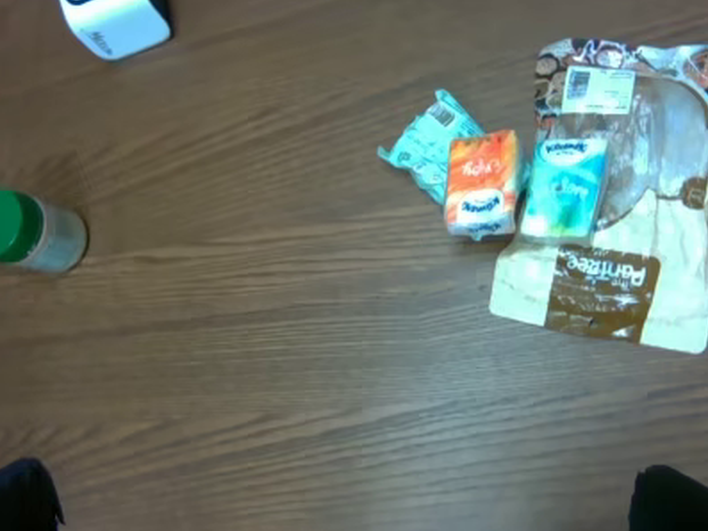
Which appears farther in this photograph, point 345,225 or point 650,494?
point 345,225

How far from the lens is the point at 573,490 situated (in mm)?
415

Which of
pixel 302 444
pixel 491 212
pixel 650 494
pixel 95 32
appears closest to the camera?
pixel 650 494

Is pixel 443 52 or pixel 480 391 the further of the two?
pixel 443 52

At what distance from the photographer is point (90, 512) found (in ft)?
1.744

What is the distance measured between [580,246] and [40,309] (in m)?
0.519

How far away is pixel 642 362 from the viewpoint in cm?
41.7

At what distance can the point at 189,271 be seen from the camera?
545 millimetres

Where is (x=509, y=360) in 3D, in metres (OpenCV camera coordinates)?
(0.120, 0.074, 0.445)

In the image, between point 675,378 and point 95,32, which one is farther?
point 95,32

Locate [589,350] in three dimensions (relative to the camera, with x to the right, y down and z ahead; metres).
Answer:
(0.176, 0.063, 0.429)

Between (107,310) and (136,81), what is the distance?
0.241 meters

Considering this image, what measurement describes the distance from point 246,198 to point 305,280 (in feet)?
0.329

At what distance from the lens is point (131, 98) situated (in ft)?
1.983

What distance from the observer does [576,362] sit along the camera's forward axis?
430 millimetres

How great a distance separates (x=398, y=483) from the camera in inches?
17.81

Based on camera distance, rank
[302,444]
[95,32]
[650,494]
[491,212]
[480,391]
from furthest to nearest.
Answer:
[95,32] → [302,444] → [480,391] → [491,212] → [650,494]

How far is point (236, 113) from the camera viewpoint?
1.844ft

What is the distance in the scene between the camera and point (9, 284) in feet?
1.998

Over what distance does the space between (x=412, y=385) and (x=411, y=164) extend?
0.178m

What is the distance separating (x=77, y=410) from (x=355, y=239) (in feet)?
1.047

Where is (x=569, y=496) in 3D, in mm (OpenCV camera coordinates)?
(157, 168, 415)

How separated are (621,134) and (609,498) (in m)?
0.264
